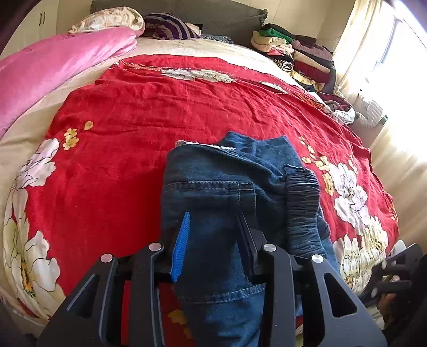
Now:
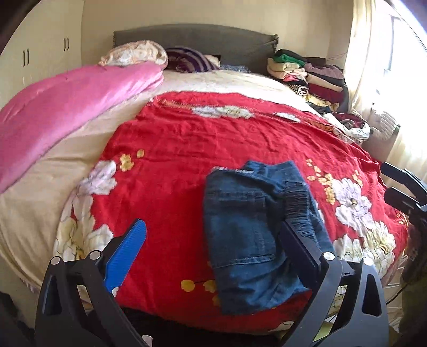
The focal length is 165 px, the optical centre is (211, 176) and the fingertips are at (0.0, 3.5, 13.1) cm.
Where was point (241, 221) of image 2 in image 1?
[219, 233]
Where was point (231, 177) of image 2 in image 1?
[205, 156]
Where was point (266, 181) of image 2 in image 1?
[258, 165]
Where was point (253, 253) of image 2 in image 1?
[241, 284]
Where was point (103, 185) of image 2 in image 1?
[40, 172]
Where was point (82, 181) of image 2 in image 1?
[21, 169]
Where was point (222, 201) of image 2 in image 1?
[190, 198]
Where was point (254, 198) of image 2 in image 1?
[239, 194]
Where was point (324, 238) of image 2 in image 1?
[326, 242]
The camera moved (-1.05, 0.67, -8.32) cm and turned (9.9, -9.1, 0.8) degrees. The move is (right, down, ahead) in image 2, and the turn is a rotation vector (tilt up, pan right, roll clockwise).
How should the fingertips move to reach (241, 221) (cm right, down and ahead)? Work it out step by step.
Same point in image 1: (219, 233)
Lens distortion: small
Without the rotation = (219, 233) rotated by (-9.9, 9.1, -0.8) degrees = (249, 269)
Disparity in y = 269 - 221 = 48 px
Pixels from centre = 269 - 176 = 93 px
Depth = (focal length × move down - pixels from centre × move ahead) / disparity = (165 × 0.67 - 93 × (-8.32)) / 48 = (110.55 - (-773.76)) / 48 = 884.31 / 48 = 18.4 cm
Right of the camera ≈ 3.4 cm
Down from the camera ≈ 5.3 cm
Offset = (right, down, depth) - fingertips = (3.4, 5.3, 18.4) - (0.0, 3.5, 13.1) = (3.4, 1.8, 5.3) cm
Between the fingers? no
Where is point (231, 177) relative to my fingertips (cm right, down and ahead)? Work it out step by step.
Same point in image 1: (205, 156)
Lens distortion: small
Without the rotation = (205, 156) rotated by (-9.9, 9.1, -0.8) degrees = (231, 185)
Disparity in y = 185 - 177 = 8 px, too small to triangulate
Estimated depth ≈ 23.0 cm
Right of the camera = (x - centre x) × depth / focal length = (231 - 211) × 23.0 / 165 = 2.8 cm
Down from the camera = (y - centre y) × depth / focal length = (177 - 176) × 23.0 / 165 = 0.1 cm
Offset = (right, down, depth) - fingertips = (2.8, 0.1, 23.0) - (0.0, 3.5, 13.1) = (2.8, -3.4, 9.9) cm
Between the fingers? no
